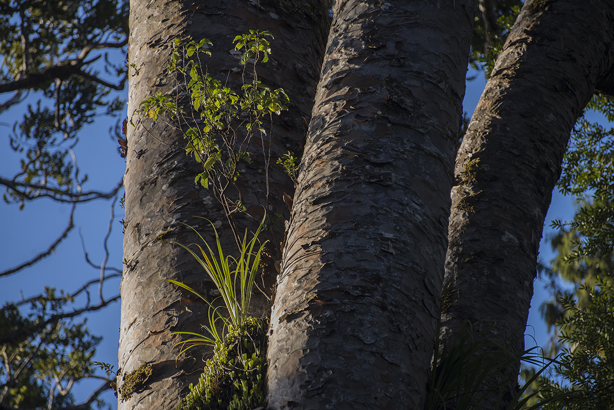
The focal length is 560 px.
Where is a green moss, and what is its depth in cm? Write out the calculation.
Pixel: (135, 381)
Endpoints: (121, 401), (150, 364)
Size in pixels = √((150 - 121)² + (401 - 364)²) = 47 px
Actual size ≈ 18.4 cm
Depth = focal length × actual size / size in pixels = 560 × 18.4 / 47 = 219.2 cm
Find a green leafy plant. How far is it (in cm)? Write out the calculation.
Pixel: (218, 111)
Endpoints: (227, 214), (238, 35)
Size in pixels = √((238 - 227)² + (214 - 35)²) = 179 px
Actual size ≈ 79.6 cm
Depth = focal length × actual size / size in pixels = 560 × 79.6 / 179 = 249.0 cm
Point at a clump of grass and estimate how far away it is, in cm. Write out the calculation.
Pixel: (227, 287)
Endpoints: (207, 344), (265, 215)
Size in pixels = √((265 - 207)² + (344 - 215)²) = 141 px
Actual size ≈ 56.5 cm
Depth = focal length × actual size / size in pixels = 560 × 56.5 / 141 = 224.4 cm
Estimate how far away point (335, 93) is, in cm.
219.4
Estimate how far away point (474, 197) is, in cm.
288.4
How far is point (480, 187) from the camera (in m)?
2.895
